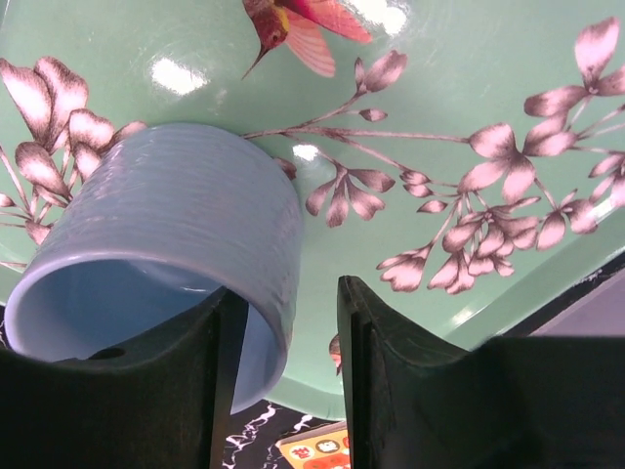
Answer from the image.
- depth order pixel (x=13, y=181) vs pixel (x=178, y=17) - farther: Pixel (x=13, y=181)
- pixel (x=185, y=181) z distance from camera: 5.2 inches
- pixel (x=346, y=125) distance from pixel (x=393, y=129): 0.9 inches
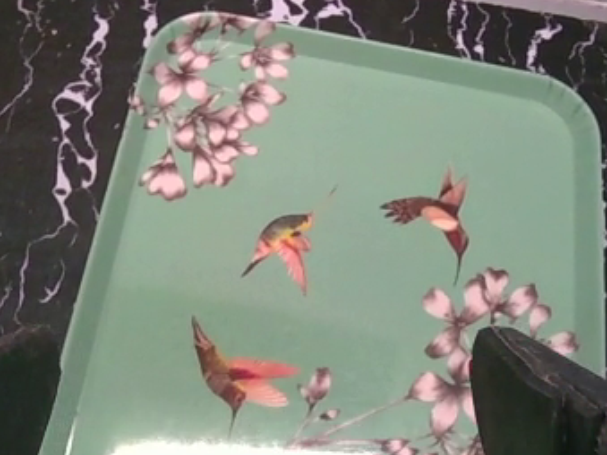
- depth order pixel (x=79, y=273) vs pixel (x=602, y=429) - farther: Pixel (x=79, y=273)
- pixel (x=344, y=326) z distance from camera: 16.4 inches
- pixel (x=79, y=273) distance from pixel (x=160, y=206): 2.5 inches
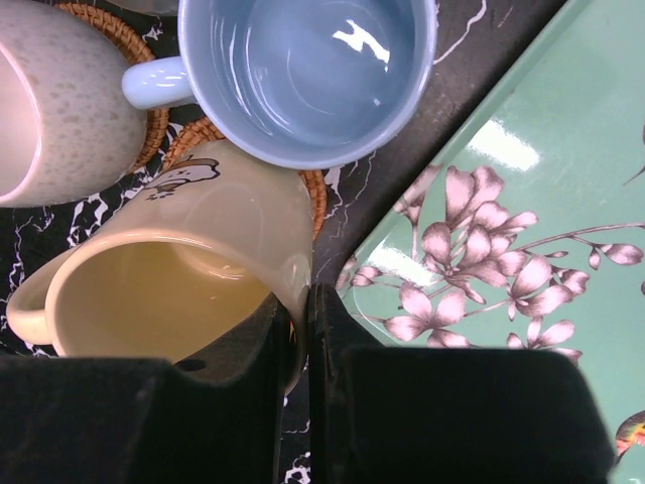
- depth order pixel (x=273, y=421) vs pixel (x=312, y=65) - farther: Pixel (x=312, y=65)
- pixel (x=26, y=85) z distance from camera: 6.0 inches
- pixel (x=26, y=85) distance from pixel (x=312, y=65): 5.3 inches
